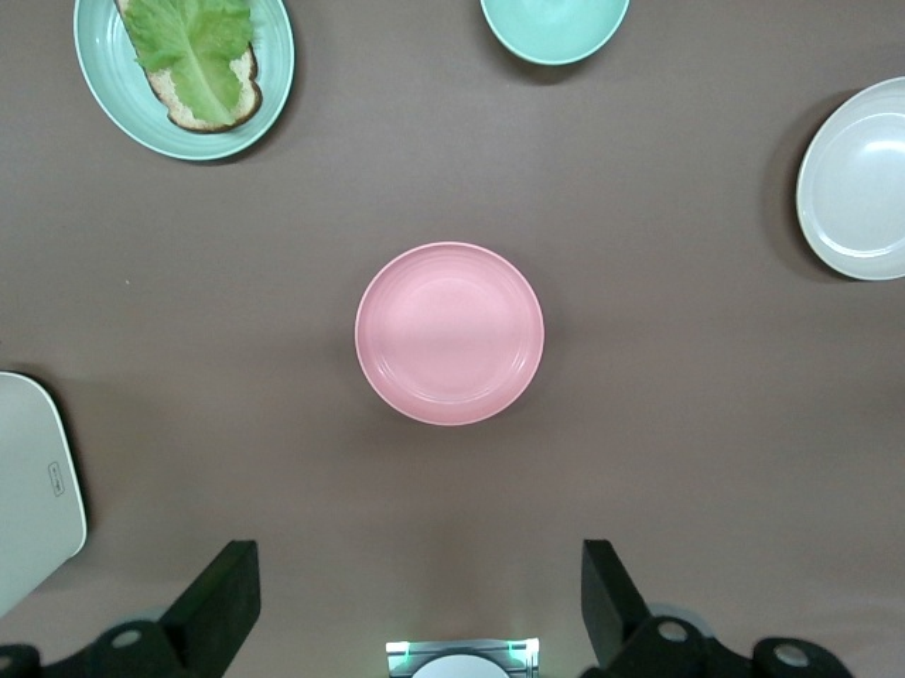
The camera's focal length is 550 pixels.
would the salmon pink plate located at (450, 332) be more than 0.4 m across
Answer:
No
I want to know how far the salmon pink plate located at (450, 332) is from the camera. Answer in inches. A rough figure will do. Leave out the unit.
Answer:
23
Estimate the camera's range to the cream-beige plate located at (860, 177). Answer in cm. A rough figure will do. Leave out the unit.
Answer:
56
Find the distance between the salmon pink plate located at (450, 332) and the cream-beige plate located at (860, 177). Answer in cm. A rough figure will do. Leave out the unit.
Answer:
45
